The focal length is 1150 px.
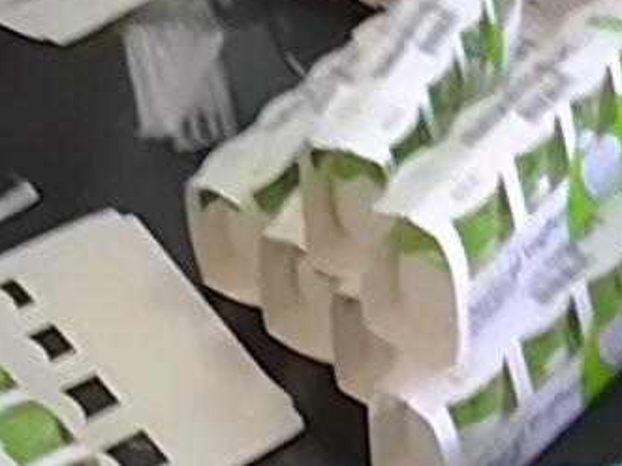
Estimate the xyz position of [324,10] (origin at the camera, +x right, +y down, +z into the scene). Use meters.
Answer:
(0.014, -0.226, 1.171)

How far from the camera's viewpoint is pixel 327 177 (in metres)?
0.707

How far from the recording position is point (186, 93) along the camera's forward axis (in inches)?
40.08

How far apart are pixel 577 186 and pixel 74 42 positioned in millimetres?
620

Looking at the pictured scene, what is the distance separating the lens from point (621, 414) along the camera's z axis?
72.2 centimetres

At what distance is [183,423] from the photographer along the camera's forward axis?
75.5 cm

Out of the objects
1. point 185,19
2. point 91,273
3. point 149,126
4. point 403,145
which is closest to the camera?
point 403,145

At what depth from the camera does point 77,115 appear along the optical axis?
3.341 feet

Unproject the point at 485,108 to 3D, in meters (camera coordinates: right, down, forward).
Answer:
(0.100, -0.072, 0.657)

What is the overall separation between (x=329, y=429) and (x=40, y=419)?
0.174 meters

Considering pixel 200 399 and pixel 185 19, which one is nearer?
pixel 200 399

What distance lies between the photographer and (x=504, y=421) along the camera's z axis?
0.657 meters

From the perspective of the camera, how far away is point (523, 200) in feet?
2.094

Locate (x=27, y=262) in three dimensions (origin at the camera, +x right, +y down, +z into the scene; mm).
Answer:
(-211, 22, 886)

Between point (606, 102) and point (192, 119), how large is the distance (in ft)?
1.363

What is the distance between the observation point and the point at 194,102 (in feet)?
3.317

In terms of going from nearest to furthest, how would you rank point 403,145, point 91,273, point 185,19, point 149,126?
point 403,145, point 91,273, point 149,126, point 185,19

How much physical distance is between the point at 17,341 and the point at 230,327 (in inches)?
5.68

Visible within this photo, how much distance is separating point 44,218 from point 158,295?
0.446 ft

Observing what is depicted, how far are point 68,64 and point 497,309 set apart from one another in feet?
1.955

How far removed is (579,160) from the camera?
679mm

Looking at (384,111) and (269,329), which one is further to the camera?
(269,329)

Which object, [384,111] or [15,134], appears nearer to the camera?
[384,111]
